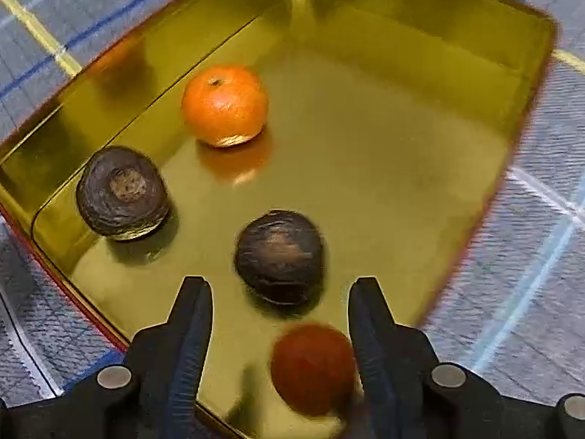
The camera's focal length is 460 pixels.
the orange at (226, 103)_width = 4.0 centimeters
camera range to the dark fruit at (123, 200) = 18.1 centimeters
